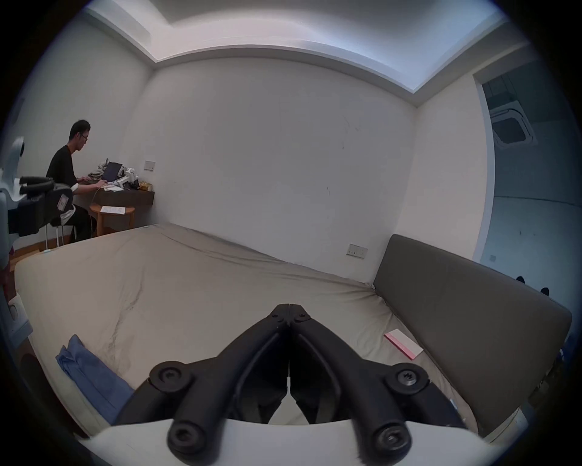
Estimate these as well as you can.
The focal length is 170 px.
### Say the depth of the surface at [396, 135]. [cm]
121.3 cm

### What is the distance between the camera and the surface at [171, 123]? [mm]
1226 mm

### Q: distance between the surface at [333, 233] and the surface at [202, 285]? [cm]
103.4 cm

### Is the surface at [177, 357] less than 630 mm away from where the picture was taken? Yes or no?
yes

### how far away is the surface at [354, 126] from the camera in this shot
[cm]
122.1 cm

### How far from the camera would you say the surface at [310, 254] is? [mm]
1406 mm

